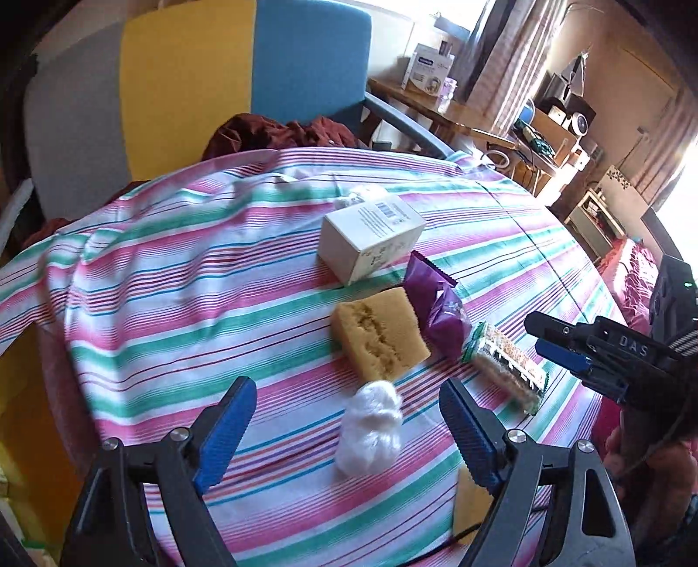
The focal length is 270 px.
Measured in 3D, the distance from the spot at x=489, y=371 to the spot at x=132, y=405 is 12 inches.
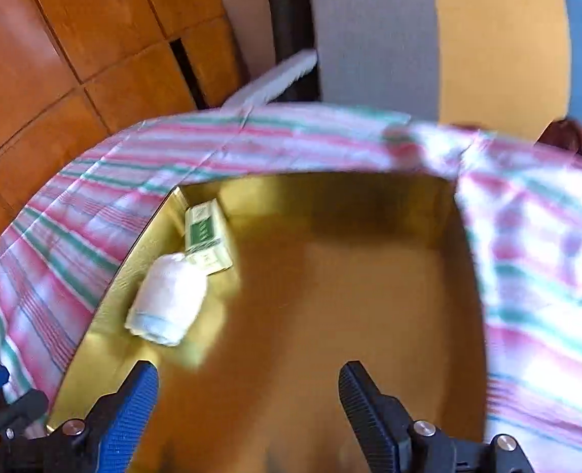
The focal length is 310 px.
Measured in 3D, the distance from the spot at x=344, y=305 to the spot at x=146, y=335 is 6 inches.
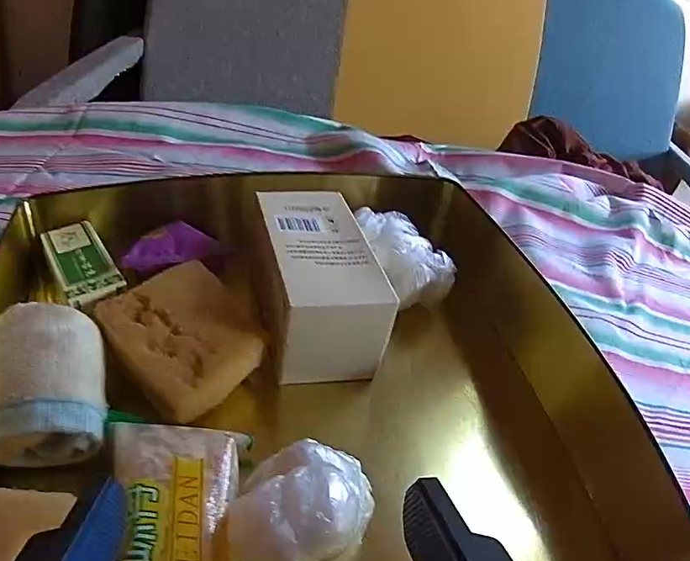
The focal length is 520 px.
Measured in 3D, the distance from the spot at x=58, y=470 to the spot at x=231, y=263 is 6 inches.
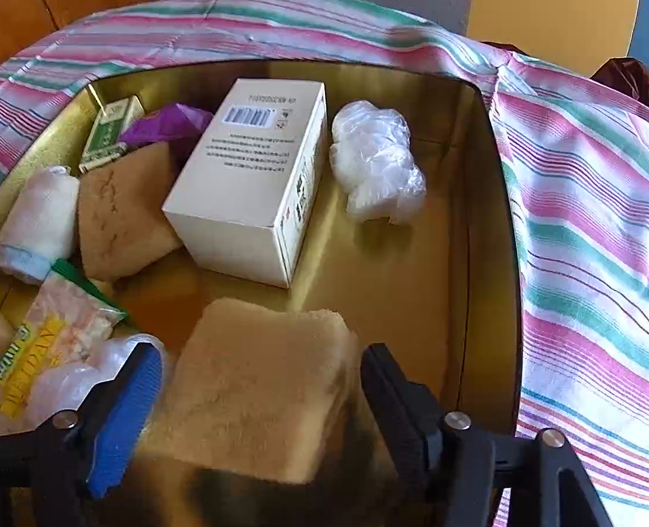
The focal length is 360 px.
Measured in 3D, the distance from the spot at x=10, y=352 to the spot at x=31, y=266 is 2 inches.
